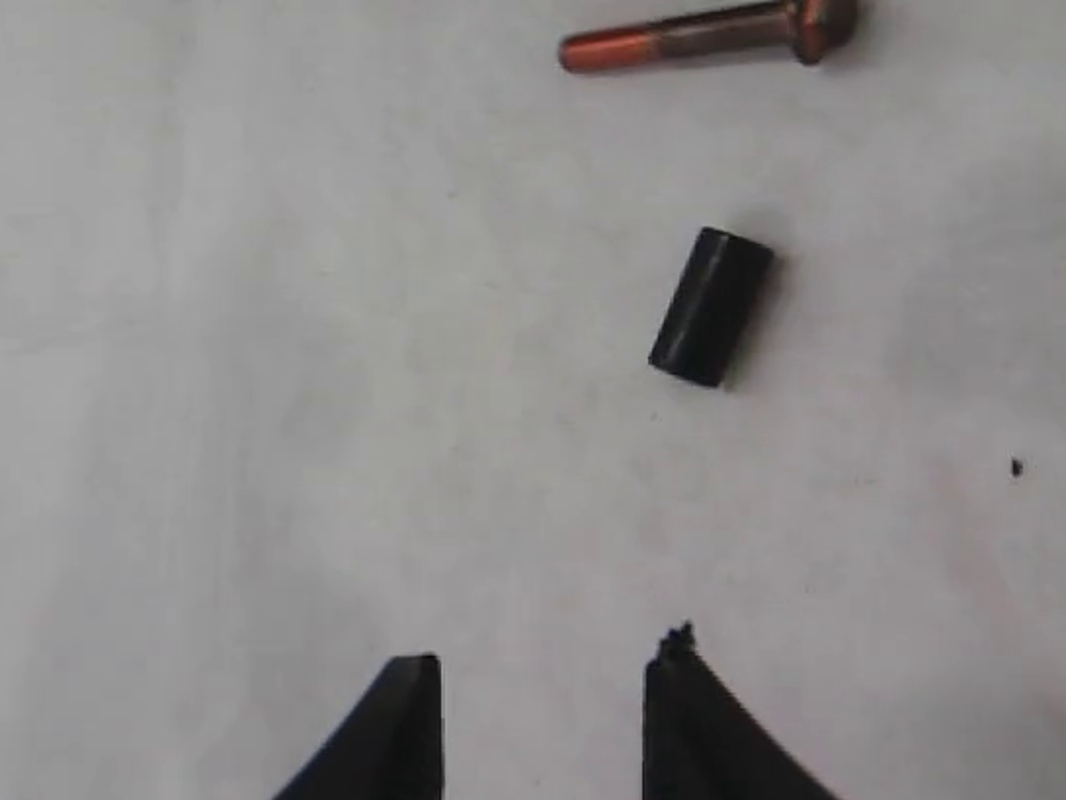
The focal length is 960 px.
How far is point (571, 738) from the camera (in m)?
0.240
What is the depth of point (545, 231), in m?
0.249
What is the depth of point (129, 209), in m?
0.339
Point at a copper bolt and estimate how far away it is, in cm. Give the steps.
Position in the image: (705, 38)
Endpoints: (564, 40), (851, 30)
Span in pixels = sqrt((851 - 564)^2 + (40 - 30)^2) = 287 px
Physical span ≈ 7.0 cm
Distance from the camera = focal length * physical span / span in pixels = 960 * 7.0 / 287 = 23.4 cm
